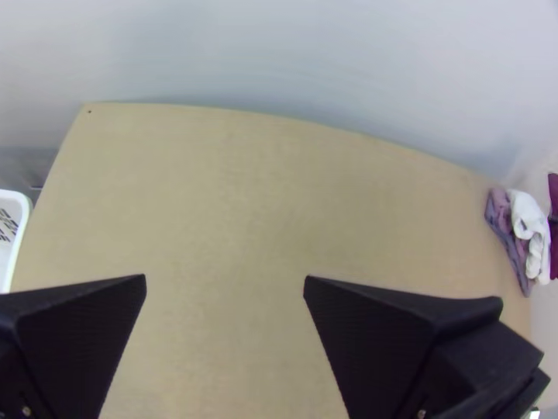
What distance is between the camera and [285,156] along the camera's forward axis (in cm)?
44.8

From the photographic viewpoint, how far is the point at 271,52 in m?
0.394

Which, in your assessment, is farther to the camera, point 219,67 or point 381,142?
point 381,142

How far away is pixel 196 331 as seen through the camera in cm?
29.1

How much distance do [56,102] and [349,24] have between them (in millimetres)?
583

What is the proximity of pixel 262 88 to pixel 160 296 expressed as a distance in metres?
0.387

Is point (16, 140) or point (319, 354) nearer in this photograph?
point (319, 354)

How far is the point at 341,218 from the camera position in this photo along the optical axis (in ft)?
1.378

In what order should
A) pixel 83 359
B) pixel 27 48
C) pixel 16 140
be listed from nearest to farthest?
pixel 83 359, pixel 27 48, pixel 16 140

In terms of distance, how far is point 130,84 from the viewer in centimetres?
39.9

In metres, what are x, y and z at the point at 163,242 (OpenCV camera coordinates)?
(-0.153, 0.044, 0.330)

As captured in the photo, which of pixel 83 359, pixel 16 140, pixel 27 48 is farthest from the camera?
pixel 16 140

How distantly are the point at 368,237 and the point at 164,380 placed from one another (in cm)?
35.9

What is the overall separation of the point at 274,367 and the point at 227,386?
0.208 ft

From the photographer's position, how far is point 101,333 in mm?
61

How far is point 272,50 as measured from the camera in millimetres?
390

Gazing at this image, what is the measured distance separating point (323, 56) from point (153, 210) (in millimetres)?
376

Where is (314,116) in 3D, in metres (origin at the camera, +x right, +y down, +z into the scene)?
(0.078, -0.189, 0.527)

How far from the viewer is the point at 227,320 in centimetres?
30.8

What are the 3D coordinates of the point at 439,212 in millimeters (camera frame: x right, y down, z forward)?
(344, 4, 495)

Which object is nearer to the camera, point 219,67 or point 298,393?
point 298,393

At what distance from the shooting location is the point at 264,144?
0.450m

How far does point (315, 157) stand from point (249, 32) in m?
0.238
